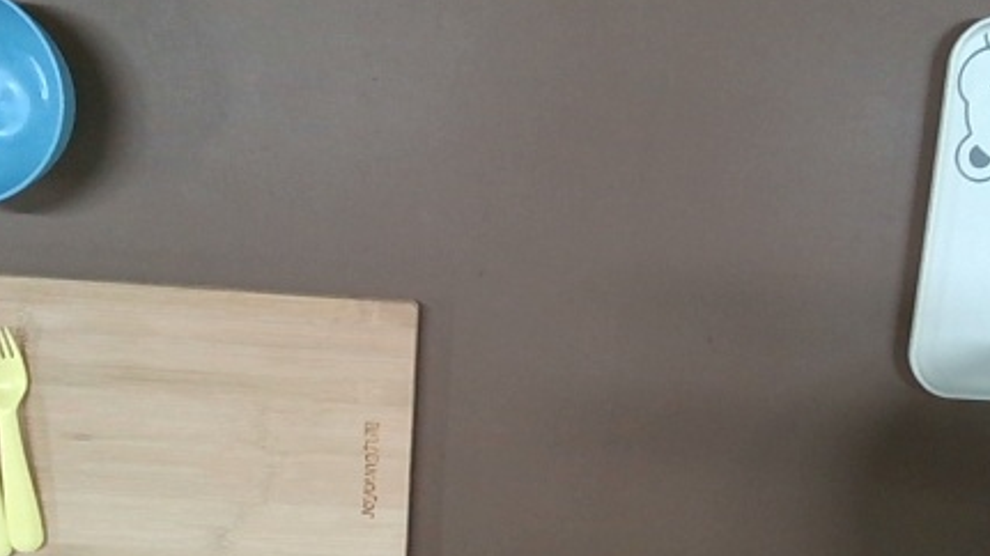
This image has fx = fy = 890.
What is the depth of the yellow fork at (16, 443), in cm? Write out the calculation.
Physical size: about 15.5 cm
Endpoints: (0, 327), (31, 550)
Size in pixels = sqrt((31 - 0)^2 + (550 - 327)^2) = 225 px
Depth = focal length * physical size / size in pixels = 890 * 15.5 / 225 = 61.3 cm
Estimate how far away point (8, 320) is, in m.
0.586
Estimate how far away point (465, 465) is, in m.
0.632
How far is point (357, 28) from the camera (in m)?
0.583
